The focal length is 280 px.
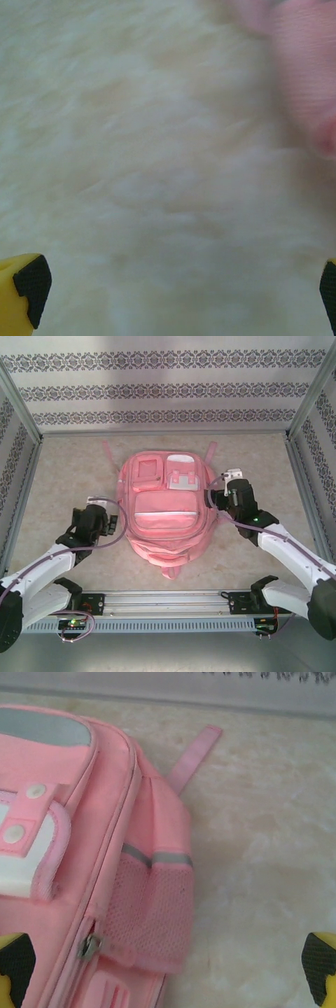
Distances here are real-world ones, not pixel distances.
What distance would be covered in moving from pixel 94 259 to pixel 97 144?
0.327 feet

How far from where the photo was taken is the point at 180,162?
8.46 inches

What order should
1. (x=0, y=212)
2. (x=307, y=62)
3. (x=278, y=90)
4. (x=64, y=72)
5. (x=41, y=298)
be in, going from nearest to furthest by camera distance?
(x=41, y=298), (x=307, y=62), (x=278, y=90), (x=0, y=212), (x=64, y=72)

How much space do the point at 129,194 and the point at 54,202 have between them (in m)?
0.070

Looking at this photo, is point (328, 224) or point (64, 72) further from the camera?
point (64, 72)

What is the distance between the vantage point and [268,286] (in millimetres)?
159

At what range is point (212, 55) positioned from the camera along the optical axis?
9.99 inches

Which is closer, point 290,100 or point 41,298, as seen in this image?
point 41,298

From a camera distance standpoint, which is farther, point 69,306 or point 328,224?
point 69,306

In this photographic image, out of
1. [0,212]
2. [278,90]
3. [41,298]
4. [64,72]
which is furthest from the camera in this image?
[64,72]

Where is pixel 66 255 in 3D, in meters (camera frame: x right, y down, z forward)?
(-0.077, 0.066, 0.212)

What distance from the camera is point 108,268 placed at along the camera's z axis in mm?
196

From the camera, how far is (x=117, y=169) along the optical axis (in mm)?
231

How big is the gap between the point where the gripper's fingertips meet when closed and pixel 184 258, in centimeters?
9.2

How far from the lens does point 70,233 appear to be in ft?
0.720

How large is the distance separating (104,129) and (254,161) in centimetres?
13.8

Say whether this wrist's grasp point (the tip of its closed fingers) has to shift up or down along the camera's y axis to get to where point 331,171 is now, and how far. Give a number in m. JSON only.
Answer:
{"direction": "up", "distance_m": 0.033}

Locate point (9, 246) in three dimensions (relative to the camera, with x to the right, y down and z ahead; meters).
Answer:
(-0.131, 0.065, 0.233)

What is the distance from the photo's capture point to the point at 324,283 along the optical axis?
8.9 centimetres

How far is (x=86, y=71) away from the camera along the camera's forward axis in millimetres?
300

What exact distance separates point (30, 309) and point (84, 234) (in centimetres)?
12.9

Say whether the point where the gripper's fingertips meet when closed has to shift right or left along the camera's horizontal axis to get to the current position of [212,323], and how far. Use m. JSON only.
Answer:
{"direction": "right", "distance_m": 0.021}

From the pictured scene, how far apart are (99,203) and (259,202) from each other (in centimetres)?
12.2

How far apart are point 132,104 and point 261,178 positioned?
5.38 inches

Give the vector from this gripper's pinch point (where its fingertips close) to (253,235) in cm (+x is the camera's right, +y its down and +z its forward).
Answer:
(4.9, 0.8, 8.1)

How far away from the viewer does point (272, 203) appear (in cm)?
17.9

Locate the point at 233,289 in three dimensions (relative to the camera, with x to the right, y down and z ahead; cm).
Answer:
(3.9, 7.4, 16.4)
